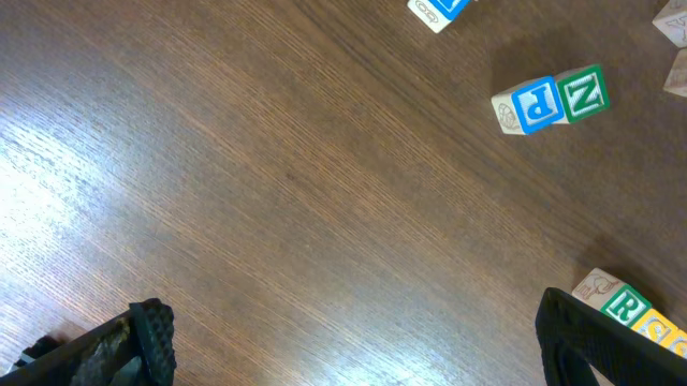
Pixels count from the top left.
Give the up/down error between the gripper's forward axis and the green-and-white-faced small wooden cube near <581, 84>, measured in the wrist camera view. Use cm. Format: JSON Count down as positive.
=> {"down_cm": -3.7}
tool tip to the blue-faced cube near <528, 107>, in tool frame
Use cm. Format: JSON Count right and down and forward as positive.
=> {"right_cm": 12.3, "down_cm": -2.2, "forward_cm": 16.0}
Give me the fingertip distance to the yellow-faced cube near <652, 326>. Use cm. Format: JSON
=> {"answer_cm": 29.6}
